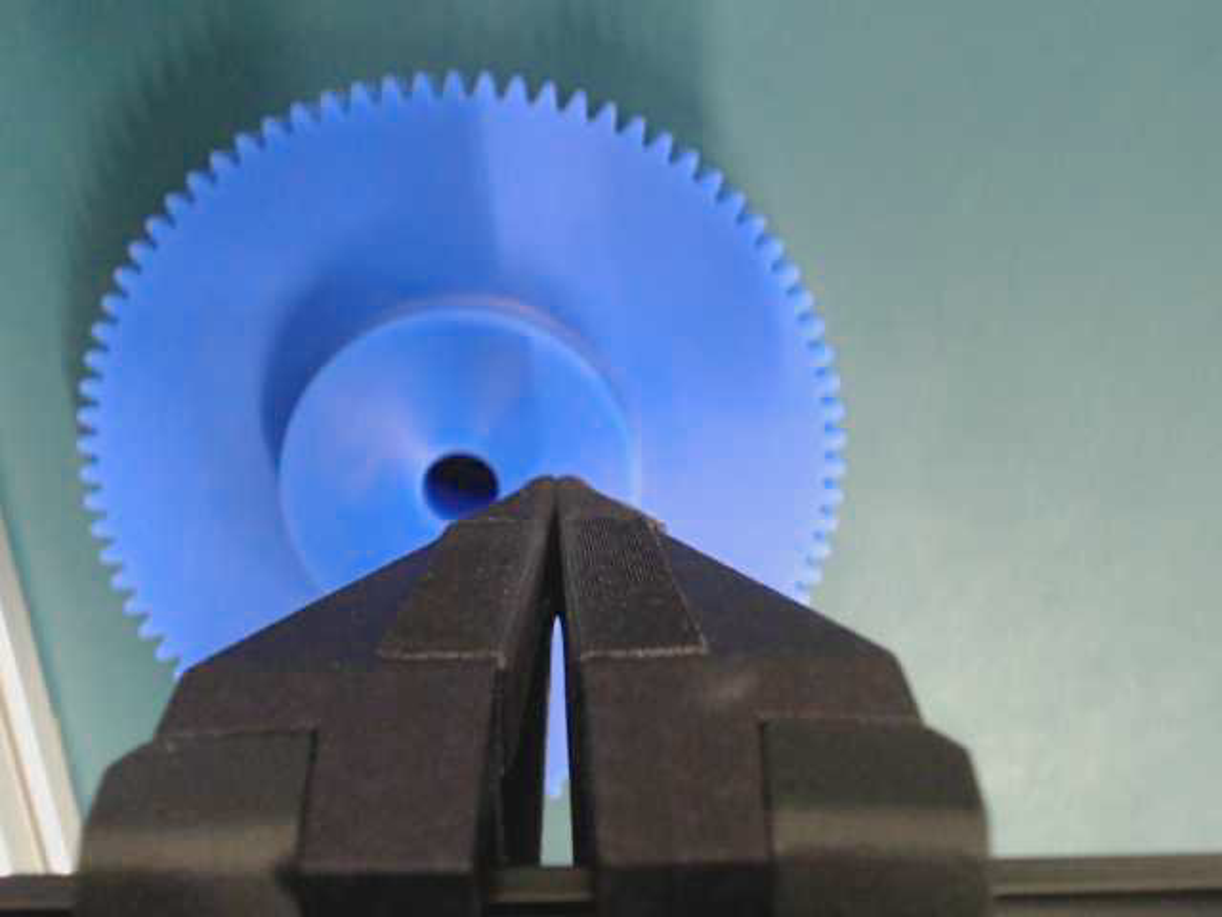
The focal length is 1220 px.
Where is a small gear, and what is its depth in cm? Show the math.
Position in the image: (461, 409)
Edges: (85, 396), (813, 309)
Size in the image = √((813 − 85)² + (396 − 309)²) = 733 px
Real size ≈ 11.6 cm
Distance = focal length × real size ÷ size in the image = 1220 × 11.6 ÷ 733 = 19.3 cm
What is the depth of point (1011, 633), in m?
0.23
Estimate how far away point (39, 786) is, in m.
0.22
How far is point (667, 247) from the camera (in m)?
0.19
